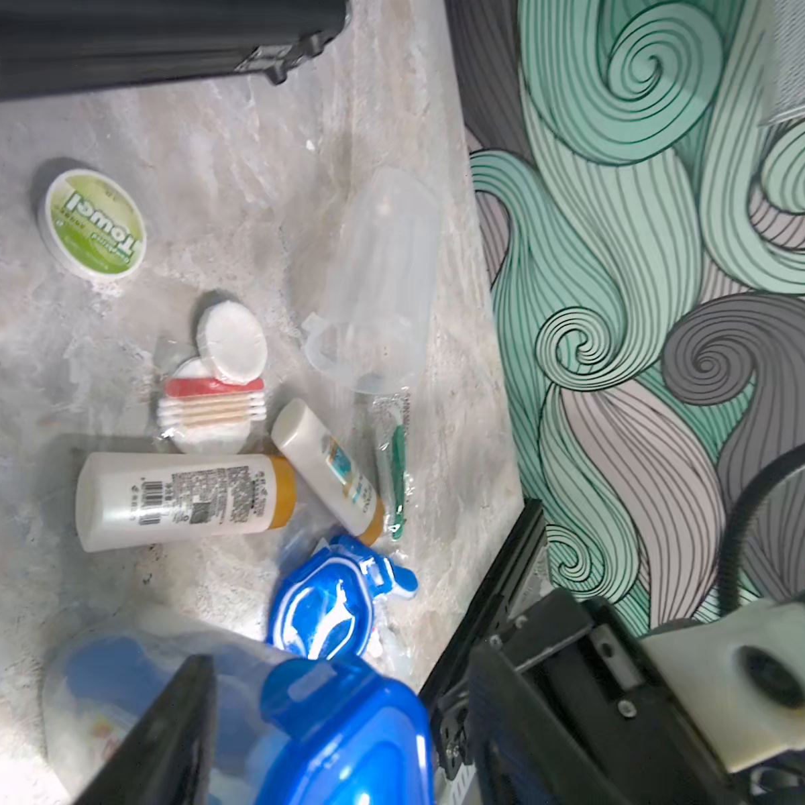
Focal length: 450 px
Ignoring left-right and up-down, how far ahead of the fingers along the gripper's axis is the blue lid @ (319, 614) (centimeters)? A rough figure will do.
about 16 centimeters

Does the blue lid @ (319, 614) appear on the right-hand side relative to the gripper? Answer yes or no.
no

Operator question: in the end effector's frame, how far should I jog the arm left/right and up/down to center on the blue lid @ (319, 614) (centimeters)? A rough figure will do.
left by 1 centimeter, down by 17 centimeters

